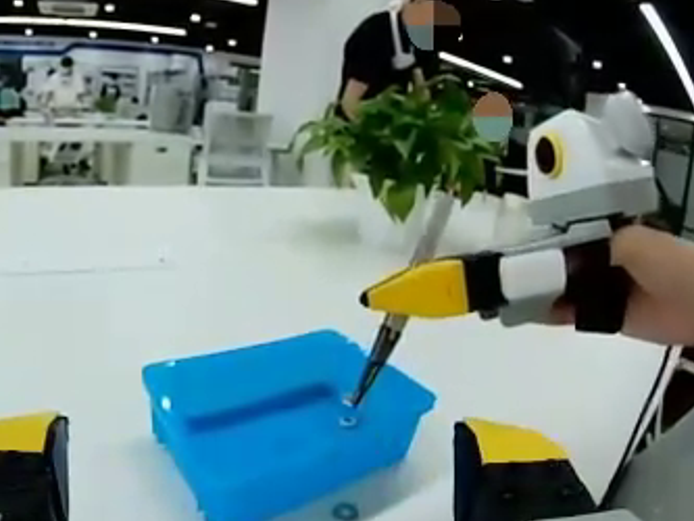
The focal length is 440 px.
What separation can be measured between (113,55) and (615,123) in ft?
17.945

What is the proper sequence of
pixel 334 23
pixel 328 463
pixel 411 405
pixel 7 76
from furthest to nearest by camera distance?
pixel 7 76, pixel 334 23, pixel 411 405, pixel 328 463

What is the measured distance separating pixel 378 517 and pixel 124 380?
22.8cm

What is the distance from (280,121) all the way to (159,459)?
3.554m

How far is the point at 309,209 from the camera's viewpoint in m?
1.072

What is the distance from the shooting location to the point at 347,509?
0.247 meters

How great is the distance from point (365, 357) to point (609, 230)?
0.208 meters

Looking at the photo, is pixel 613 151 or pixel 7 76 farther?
pixel 7 76

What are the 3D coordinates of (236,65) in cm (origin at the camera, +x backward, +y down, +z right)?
(-486.9, -237.5, -129.8)

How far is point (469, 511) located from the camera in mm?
84

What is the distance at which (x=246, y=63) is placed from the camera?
4897 millimetres

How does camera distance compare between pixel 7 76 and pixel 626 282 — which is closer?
pixel 626 282

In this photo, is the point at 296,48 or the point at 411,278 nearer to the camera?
the point at 411,278

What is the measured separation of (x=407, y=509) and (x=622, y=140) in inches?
10.05

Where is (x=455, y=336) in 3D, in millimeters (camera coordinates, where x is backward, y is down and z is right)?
(-515, 92, 132)

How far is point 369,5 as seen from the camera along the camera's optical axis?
315.0 cm

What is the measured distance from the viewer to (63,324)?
37.5 centimetres

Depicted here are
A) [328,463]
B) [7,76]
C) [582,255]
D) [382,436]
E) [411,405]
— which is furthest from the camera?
[7,76]

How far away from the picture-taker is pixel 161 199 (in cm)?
95.9

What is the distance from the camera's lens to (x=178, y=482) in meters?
0.239

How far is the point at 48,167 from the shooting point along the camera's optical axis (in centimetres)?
373.6

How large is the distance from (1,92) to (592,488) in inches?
229.72

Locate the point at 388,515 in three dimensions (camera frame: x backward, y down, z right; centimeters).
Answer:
(-24.7, 16.2, 3.3)
